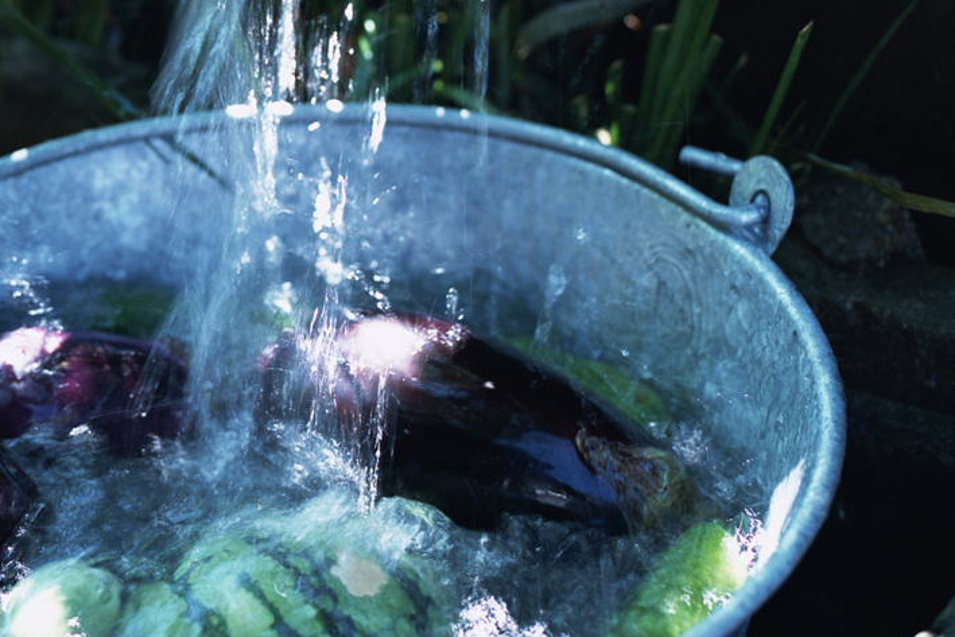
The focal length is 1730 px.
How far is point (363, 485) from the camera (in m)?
0.646
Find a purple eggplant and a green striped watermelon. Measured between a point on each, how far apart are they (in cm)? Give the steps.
Purple eggplant: pixel (480, 426), depth ≈ 64.8 cm
Green striped watermelon: pixel (284, 633), depth ≈ 56.7 cm
Gap across the image ≈ 10.3 cm
Depth gap = 64.8 - 56.7 = 8.1 cm
Total distance = √(gap across the image² + depth gap²) = √(10.3² + 8.1²) = 13.1 cm
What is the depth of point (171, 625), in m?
0.579
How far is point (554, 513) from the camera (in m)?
0.635
